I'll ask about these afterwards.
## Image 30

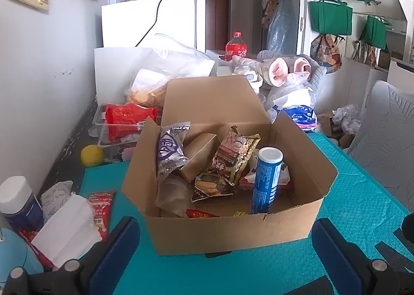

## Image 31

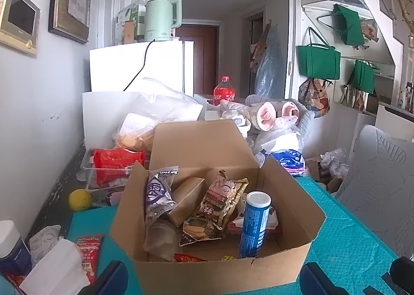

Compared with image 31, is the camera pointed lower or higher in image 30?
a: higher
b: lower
b
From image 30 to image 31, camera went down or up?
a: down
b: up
b
